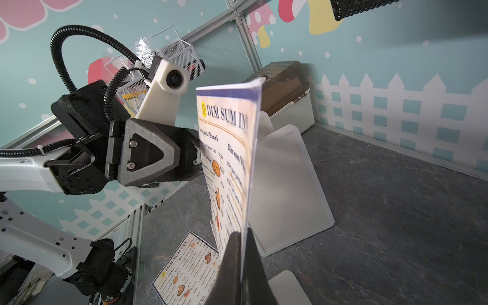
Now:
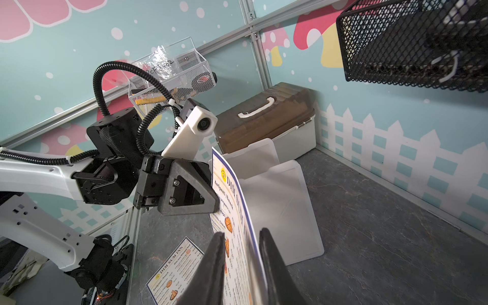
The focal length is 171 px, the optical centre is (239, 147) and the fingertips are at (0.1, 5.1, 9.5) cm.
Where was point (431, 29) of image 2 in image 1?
out of view
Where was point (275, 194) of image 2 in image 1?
[277, 164]
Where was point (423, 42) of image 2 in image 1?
out of view
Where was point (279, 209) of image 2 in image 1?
[284, 181]
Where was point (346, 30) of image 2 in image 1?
out of view
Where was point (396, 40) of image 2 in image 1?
out of view
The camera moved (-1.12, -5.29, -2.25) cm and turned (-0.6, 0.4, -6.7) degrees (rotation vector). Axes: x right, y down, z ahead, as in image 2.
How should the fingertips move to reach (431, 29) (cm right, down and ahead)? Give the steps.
Same point in image 1: out of view, so can't triangulate
Depth ≈ 15.0 cm
Right of the camera ≈ 16.9 cm
Down from the camera ≈ -9.7 cm
From the fingertips = (right, down, depth) − fingertips = (16.9, -9.7, 15.0) − (0.1, 5.1, 9.5) = (16.8, -14.8, 5.5) cm
Between the fingers? no
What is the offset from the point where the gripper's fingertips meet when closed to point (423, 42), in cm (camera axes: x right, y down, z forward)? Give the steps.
Same point in image 1: out of view, so can't triangulate
Depth ≈ 15.8 cm
Right of the camera ≈ 17.1 cm
Down from the camera ≈ -9.1 cm
From the fingertips = (right, down, depth) − fingertips = (17.1, -9.1, 15.8) − (0.1, 5.1, 9.5) = (17.0, -14.2, 6.3) cm
Between the fingers? no
